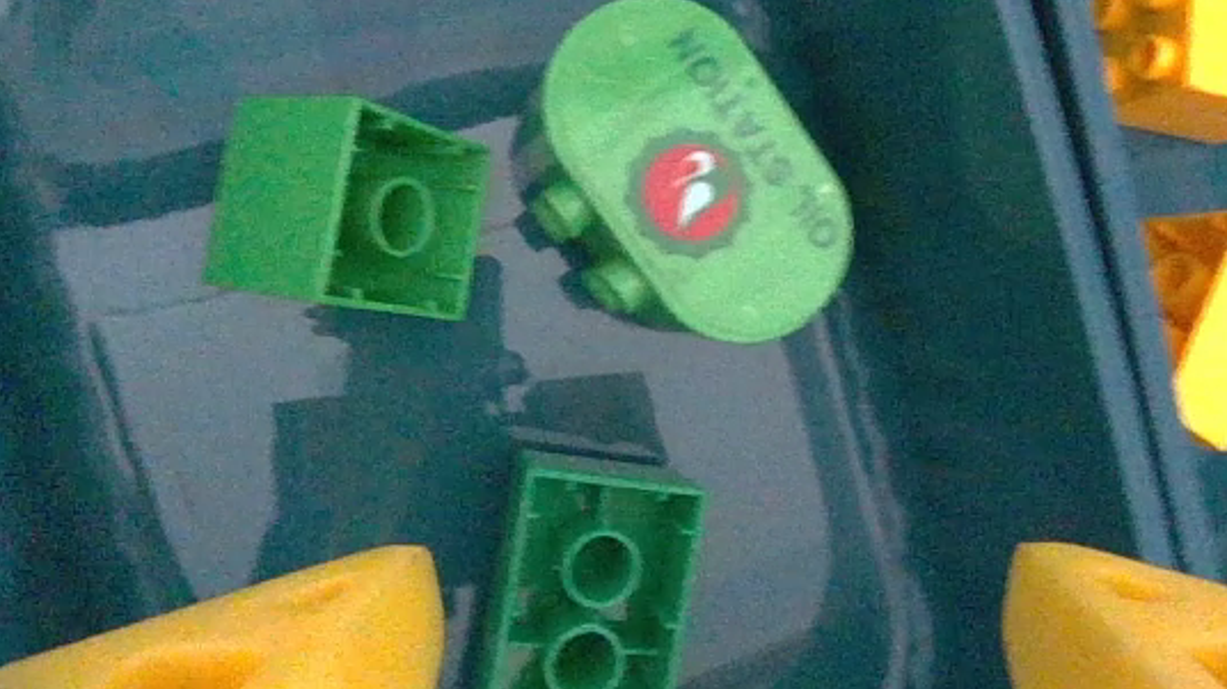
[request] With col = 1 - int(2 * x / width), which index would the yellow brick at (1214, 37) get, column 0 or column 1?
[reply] Column 0
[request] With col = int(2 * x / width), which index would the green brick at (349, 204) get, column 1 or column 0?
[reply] Column 0
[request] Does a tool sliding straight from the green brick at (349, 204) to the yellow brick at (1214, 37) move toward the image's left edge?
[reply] No
